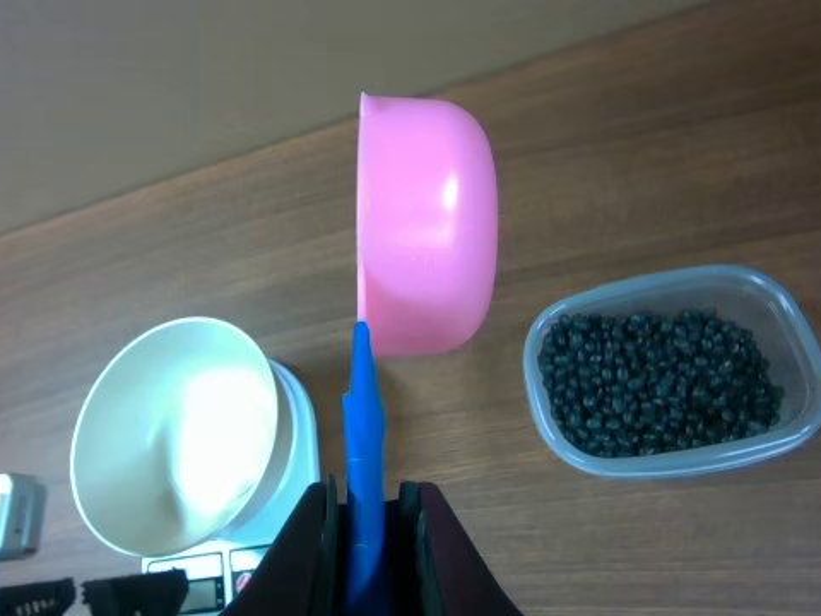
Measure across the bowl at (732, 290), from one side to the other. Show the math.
Actual size ≈ 12.2 cm
Edge pixels: (659, 274), (695, 473)
Size in pixels = √((695 - 659)² + (473 - 274)²) = 202 px
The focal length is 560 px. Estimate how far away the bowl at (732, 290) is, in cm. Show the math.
Distance from the camera = focal length · actual size / size in pixels = 560 · 12.2 / 202 = 33.8 cm
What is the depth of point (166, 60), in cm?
51.3
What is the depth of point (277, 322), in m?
0.519
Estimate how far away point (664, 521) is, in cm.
36.1
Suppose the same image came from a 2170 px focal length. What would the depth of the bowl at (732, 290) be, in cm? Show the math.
Distance from the camera = focal length · actual size / size in pixels = 2170 · 12.2 / 202 = 131.1 cm
